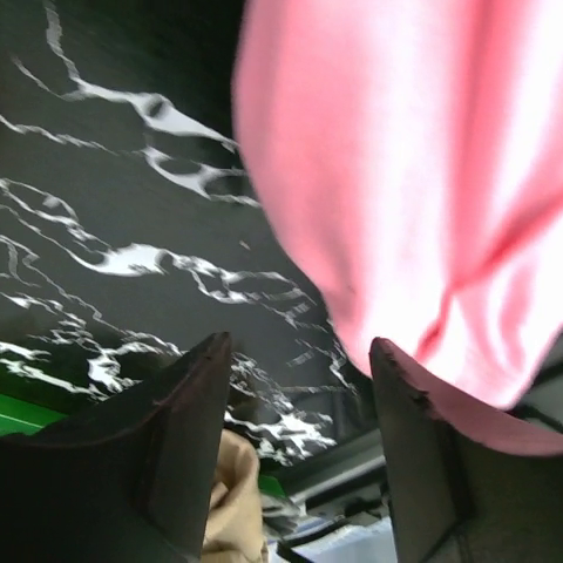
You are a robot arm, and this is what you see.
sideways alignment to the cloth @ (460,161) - Right by 1.9 inches
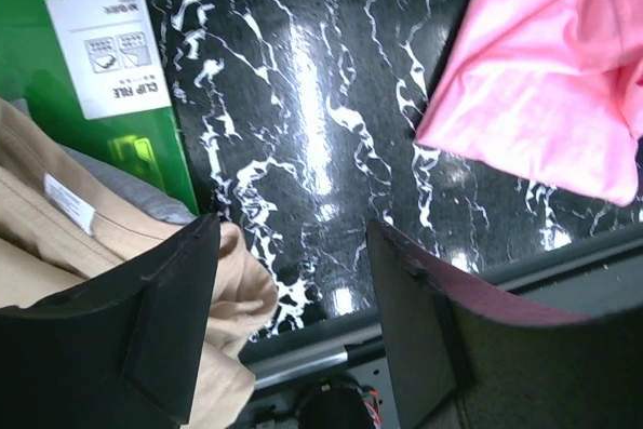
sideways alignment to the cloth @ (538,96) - Right by 7.5 inches
